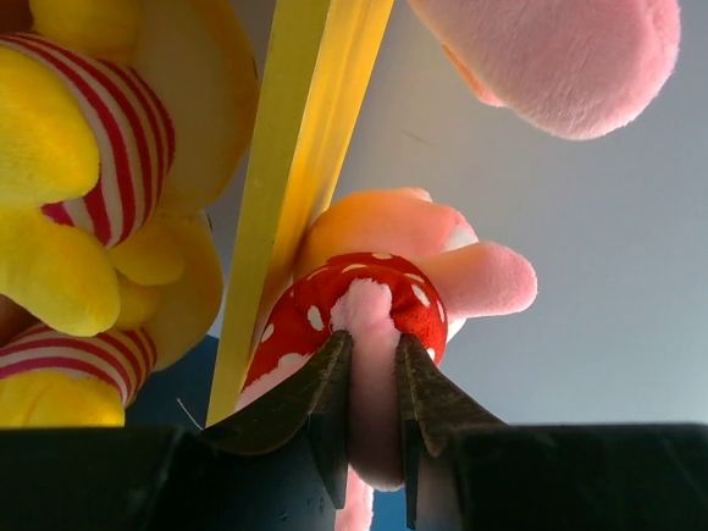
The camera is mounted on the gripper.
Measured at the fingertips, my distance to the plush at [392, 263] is three centimetres.
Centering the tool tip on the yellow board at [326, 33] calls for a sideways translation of one centimetre to the left.
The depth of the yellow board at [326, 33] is eleven centimetres.
